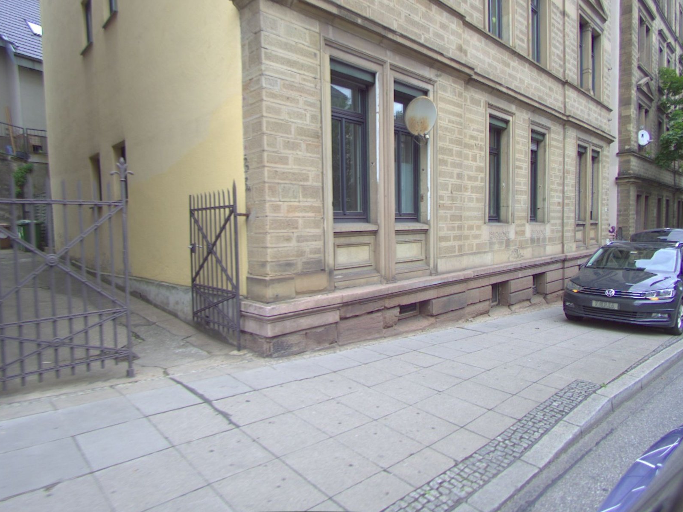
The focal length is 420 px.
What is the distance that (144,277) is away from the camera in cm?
764

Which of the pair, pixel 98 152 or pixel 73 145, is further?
pixel 73 145

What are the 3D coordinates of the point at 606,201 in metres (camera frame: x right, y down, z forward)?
(8.64, -1.72, 14.54)

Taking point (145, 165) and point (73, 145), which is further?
point (73, 145)

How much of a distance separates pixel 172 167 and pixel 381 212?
11.1 ft

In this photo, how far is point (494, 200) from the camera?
989 centimetres

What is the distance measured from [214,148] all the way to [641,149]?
18.3 metres

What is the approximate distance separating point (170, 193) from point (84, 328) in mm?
2351

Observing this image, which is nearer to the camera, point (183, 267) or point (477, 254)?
point (183, 267)

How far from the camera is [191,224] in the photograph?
5910mm

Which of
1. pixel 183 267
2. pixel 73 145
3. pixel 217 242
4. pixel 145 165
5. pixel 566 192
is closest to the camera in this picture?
pixel 217 242

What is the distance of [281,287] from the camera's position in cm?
495

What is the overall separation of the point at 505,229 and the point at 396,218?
12.6 feet

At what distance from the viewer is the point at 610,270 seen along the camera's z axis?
27.6 ft

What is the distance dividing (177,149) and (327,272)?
3100mm

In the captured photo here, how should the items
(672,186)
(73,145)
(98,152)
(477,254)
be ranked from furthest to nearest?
1. (672,186)
2. (73,145)
3. (98,152)
4. (477,254)

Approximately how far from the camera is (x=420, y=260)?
284 inches

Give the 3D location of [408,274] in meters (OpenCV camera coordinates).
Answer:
(1.05, 0.29, 6.83)

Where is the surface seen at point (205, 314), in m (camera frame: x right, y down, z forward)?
(-1.92, 0.79, 5.86)

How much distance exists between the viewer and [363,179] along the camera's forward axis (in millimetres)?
6393

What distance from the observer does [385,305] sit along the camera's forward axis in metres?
6.32

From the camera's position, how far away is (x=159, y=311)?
6.99 m

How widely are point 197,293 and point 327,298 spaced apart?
1.91m
